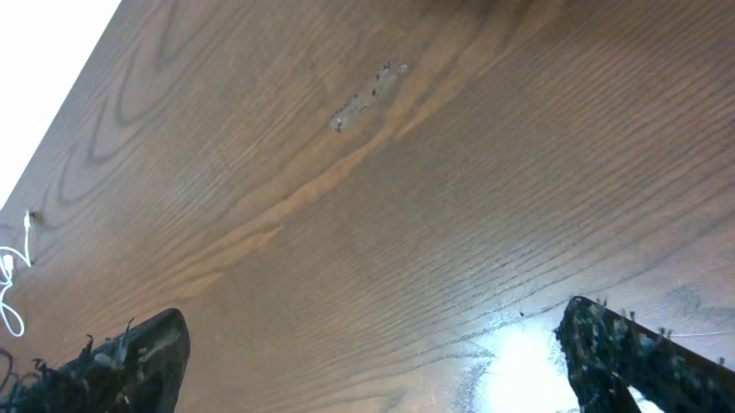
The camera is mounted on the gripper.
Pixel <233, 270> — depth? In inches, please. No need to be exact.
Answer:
About 16 inches.
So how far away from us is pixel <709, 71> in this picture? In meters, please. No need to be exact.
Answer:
0.21 meters or so.
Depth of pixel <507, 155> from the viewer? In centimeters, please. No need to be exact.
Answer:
That's 26 centimeters.
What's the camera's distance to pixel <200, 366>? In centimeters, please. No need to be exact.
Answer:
About 44 centimeters.
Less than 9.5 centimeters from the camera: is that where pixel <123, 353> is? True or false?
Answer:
True
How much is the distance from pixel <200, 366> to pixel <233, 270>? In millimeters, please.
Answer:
Close to 142 millimeters.
